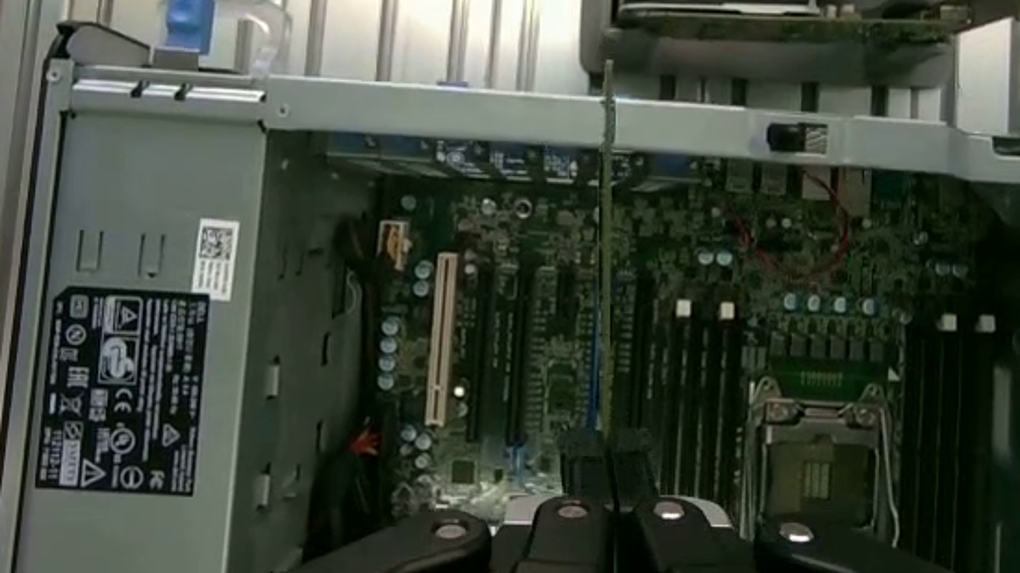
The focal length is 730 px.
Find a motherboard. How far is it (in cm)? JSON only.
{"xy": [768, 290], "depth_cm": 38.2}
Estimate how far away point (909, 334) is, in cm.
38.0
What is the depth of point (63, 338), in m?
0.232
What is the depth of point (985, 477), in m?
0.375
